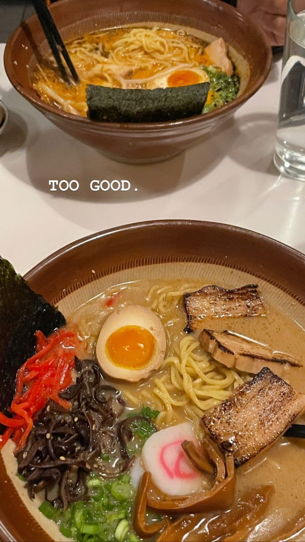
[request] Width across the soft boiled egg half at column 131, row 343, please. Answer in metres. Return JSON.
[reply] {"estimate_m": 0.050}
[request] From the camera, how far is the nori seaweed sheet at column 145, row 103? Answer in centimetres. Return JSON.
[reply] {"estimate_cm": 51.4}
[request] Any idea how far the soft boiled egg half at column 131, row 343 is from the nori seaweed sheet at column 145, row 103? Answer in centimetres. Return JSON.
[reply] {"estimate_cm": 18.6}
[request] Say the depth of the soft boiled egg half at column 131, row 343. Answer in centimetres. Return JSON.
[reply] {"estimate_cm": 47.9}
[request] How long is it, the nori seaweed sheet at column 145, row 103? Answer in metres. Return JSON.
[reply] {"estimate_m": 0.092}
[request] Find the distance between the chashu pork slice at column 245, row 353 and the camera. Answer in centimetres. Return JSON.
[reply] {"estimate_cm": 45.3}
